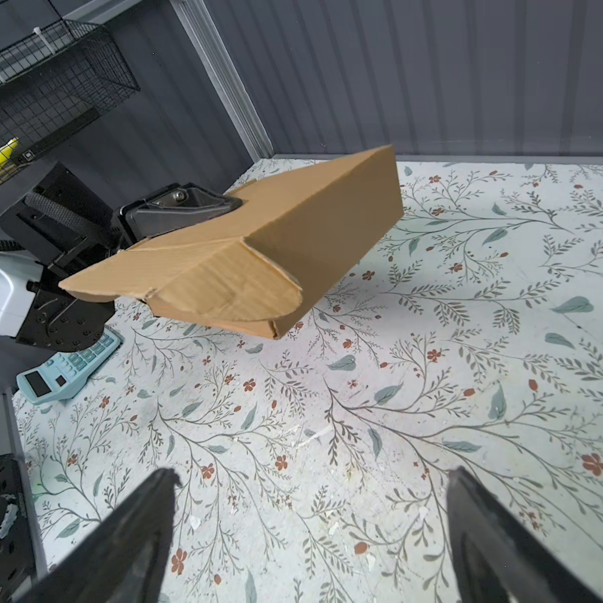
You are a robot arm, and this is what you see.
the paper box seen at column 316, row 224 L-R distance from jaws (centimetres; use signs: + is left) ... -0.6
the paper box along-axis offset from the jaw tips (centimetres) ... 12.1
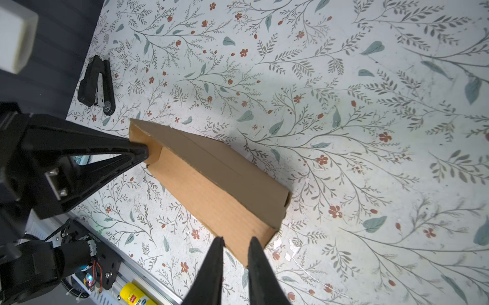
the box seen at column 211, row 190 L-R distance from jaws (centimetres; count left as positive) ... 2.1
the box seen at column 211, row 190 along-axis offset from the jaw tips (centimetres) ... 7.2
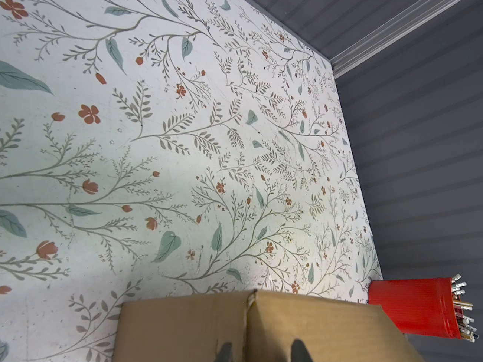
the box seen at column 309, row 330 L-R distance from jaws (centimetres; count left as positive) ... -2.4
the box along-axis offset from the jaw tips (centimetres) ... 1.9
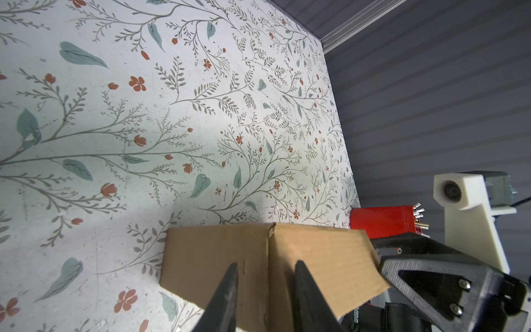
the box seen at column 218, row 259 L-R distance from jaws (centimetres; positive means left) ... 3.2
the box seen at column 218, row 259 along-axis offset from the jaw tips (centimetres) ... 2.9
